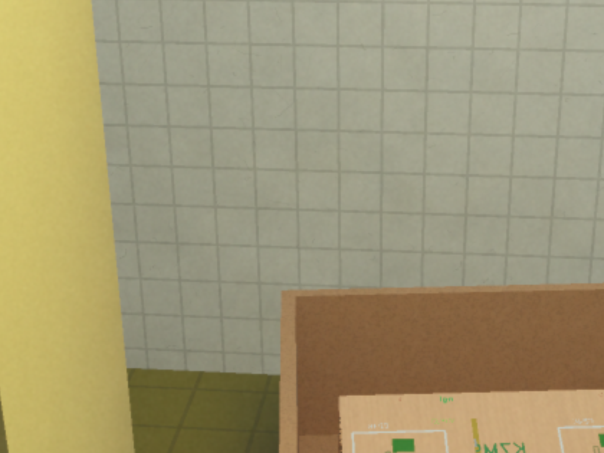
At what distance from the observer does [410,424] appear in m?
0.755

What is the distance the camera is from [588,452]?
2.425 ft

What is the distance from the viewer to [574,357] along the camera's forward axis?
914 mm

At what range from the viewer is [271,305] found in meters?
1.288

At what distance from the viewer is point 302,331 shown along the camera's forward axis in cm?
90.3

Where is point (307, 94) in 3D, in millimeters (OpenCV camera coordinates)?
(5, -124, 1193)

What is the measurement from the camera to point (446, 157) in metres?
1.200

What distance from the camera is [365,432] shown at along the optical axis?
75.2 centimetres

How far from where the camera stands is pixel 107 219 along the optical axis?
23.79 inches

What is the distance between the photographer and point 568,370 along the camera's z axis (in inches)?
36.14
